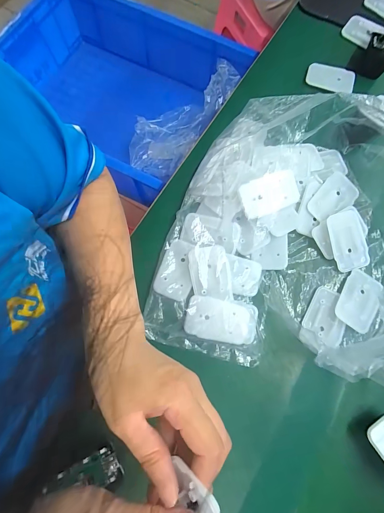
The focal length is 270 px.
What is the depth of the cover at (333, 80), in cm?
40.7
